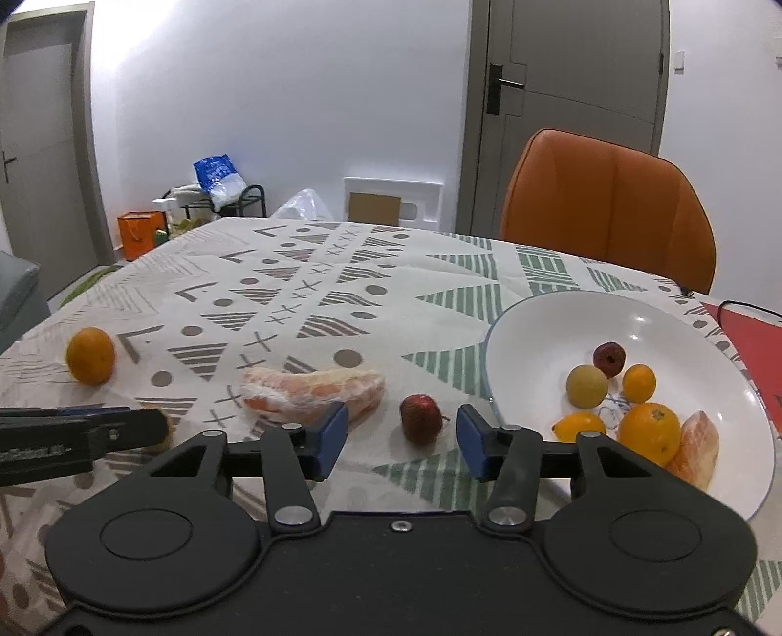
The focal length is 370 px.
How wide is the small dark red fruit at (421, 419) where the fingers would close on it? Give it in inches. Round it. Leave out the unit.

1

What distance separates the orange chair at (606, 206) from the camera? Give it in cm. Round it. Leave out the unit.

61

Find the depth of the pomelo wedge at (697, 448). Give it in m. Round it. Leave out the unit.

0.15

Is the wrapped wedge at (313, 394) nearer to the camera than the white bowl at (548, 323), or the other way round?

wrapped wedge

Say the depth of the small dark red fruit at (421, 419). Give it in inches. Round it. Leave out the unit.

7

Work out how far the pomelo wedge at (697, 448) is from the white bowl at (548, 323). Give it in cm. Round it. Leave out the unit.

13

